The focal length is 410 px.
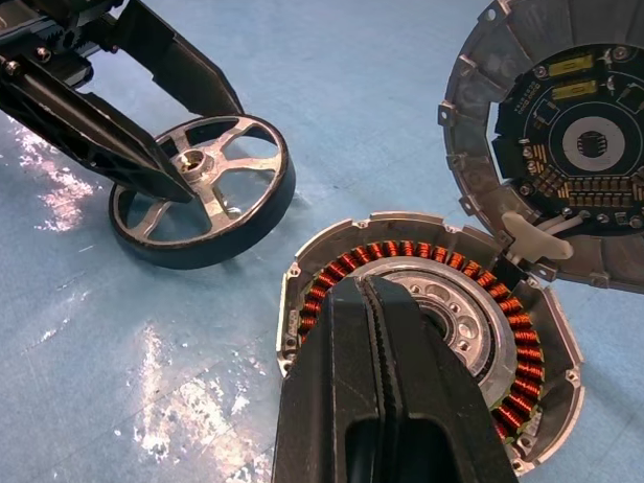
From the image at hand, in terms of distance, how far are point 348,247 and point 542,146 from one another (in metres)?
0.074

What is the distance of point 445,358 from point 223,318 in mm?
112

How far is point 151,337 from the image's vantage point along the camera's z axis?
15.9 cm

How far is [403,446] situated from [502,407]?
75mm

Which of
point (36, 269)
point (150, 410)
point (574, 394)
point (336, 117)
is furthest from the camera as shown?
point (336, 117)

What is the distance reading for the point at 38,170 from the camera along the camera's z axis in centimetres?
22.0

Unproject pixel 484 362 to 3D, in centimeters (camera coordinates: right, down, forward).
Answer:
(5.0, 3.7, 12.8)

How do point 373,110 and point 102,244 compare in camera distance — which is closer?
point 102,244

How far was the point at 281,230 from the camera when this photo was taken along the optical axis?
201mm

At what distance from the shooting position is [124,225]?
0.179 m

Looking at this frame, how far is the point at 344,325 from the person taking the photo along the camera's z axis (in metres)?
0.077

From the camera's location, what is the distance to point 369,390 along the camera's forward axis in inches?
2.51

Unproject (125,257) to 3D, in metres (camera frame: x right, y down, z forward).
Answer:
(-0.088, 0.007, 0.183)

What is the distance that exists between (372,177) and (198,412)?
151mm

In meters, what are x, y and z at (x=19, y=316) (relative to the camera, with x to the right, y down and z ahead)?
(-0.121, 0.030, 0.161)

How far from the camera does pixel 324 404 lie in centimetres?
6.2

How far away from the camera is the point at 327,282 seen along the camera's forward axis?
0.486 feet

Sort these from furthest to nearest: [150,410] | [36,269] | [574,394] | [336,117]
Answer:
[336,117], [36,269], [150,410], [574,394]

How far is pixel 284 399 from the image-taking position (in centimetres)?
6.7

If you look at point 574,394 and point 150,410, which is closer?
point 574,394

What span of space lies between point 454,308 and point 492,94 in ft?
0.232

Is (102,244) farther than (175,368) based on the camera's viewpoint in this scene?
Yes

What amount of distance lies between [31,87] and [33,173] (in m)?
0.098
